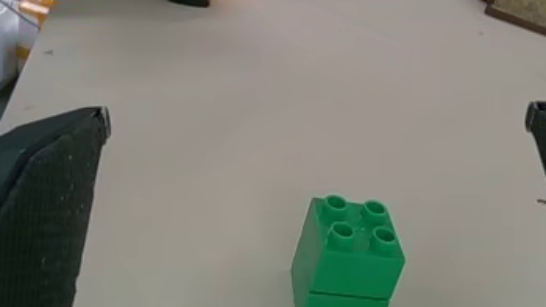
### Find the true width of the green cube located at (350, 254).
I'd estimate 4.0 cm.

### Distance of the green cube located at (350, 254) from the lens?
About 21.4 cm from the camera.

